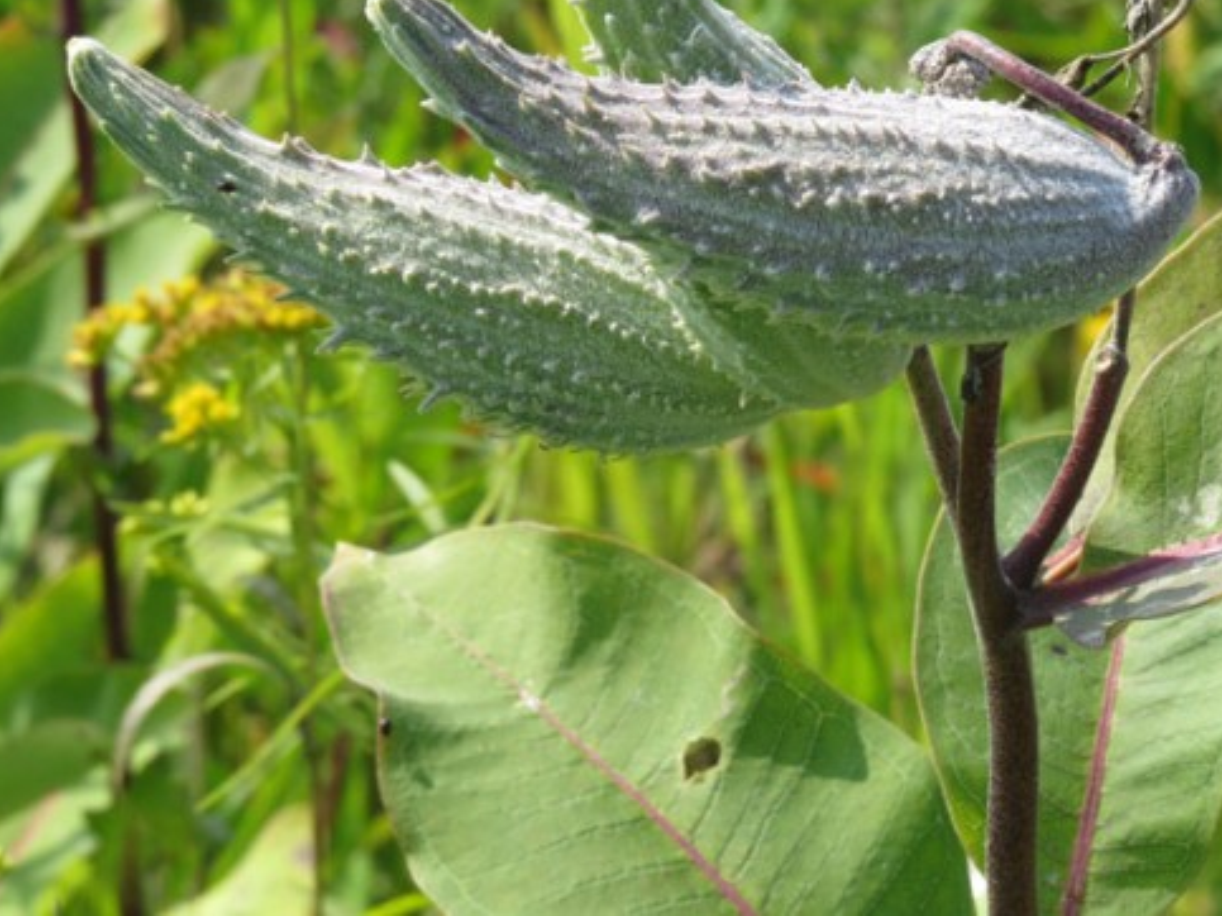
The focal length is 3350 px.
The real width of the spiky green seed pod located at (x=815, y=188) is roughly 2.6 centimeters.
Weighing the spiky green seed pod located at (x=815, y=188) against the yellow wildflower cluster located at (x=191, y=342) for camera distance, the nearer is the spiky green seed pod.
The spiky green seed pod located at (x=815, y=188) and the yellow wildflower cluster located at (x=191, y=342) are 28.3 centimeters apart.
